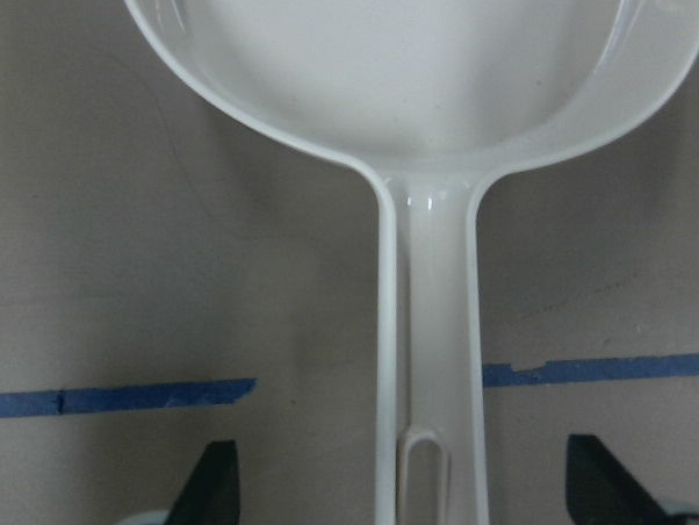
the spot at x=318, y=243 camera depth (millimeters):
226
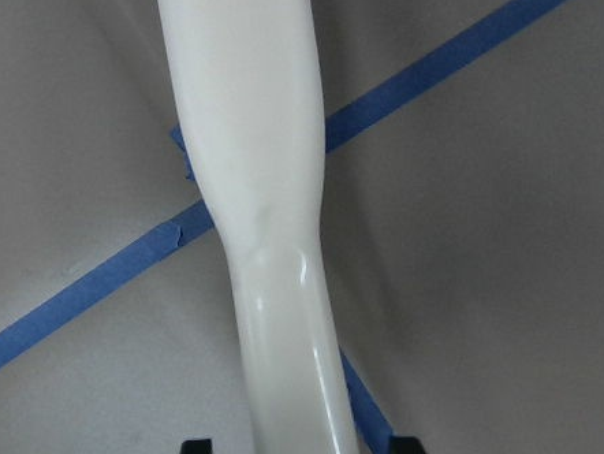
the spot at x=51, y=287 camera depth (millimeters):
209
